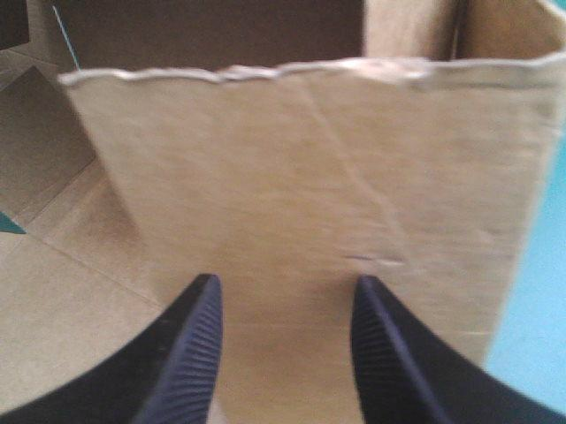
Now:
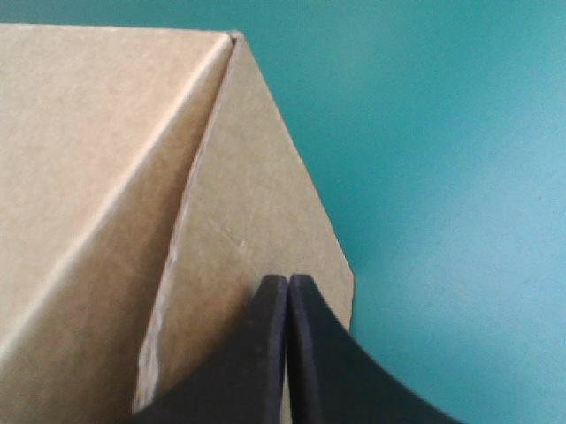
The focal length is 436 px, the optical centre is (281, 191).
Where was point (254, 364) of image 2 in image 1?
on the gripper
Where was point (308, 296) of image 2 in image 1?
on the gripper
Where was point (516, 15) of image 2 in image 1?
out of view
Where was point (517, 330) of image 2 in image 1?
out of view
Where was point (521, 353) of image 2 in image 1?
out of view
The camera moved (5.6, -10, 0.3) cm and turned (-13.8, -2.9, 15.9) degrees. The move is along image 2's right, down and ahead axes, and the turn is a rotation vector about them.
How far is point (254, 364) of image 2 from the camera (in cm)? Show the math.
Same point in image 1: it moves with the camera, so can't triangulate
Depth: about 7.6 cm
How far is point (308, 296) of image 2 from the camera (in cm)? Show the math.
Same point in image 1: it moves with the camera, so can't triangulate
Depth: about 10.4 cm
